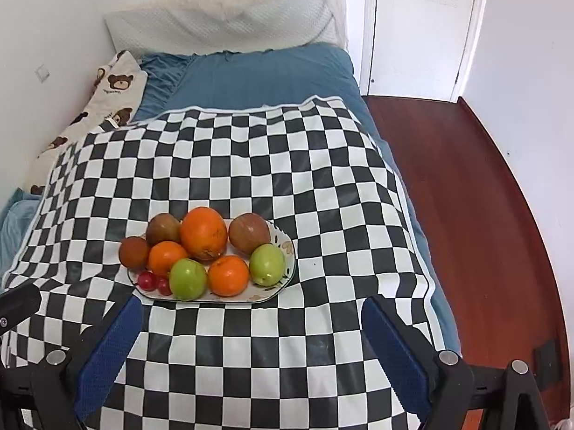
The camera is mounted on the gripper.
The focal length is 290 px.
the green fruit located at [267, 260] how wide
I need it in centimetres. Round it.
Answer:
Maybe 5cm.
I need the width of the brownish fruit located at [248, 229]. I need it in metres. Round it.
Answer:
I'd put it at 0.06m.
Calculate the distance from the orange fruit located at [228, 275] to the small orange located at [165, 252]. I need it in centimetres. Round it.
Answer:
Roughly 10cm.
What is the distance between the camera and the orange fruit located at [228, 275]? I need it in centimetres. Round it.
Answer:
That's 40cm.
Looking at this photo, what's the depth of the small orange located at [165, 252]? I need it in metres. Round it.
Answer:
The depth is 0.42m.
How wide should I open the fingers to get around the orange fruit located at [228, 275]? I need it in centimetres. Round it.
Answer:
About 6cm, judging by the image.
